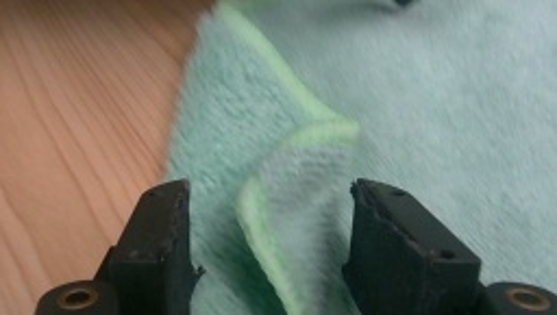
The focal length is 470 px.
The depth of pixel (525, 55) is 6 in.
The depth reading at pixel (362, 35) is 7 in.
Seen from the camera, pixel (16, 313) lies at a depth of 4 in.
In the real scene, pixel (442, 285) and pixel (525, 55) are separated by 5 in, point to point.
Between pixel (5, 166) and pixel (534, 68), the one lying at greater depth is pixel (534, 68).
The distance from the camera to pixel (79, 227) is 5 in.
